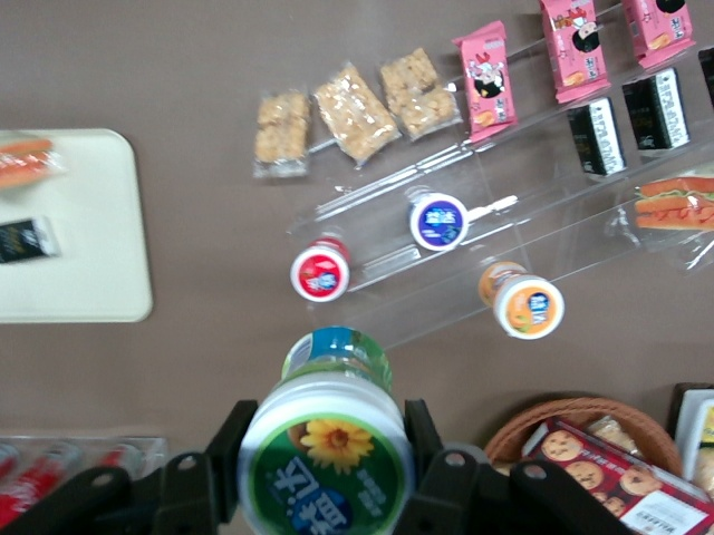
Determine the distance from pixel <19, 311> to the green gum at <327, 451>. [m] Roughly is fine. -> 0.70 metres or so.
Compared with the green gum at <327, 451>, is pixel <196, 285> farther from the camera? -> yes
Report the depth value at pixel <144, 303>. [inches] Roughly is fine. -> Pixel <144, 303> sits about 24 inches away.
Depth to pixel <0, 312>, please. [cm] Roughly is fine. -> Estimated at 62 centimetres.
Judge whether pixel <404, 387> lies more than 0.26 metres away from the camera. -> yes
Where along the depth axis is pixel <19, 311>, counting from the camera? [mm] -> 624 millimetres.
